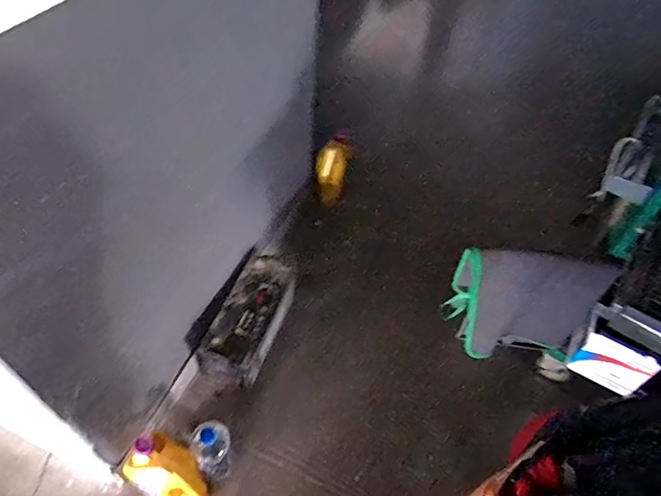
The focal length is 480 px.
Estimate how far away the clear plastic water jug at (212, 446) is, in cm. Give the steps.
Edge pixels: (210, 419), (210, 480)
Real size ≈ 16.9 cm
Size in pixels = 480 - 419 = 61 px
Depth = focal length × real size / size in pixels = 480 × 16.9 / 61 = 133.0 cm
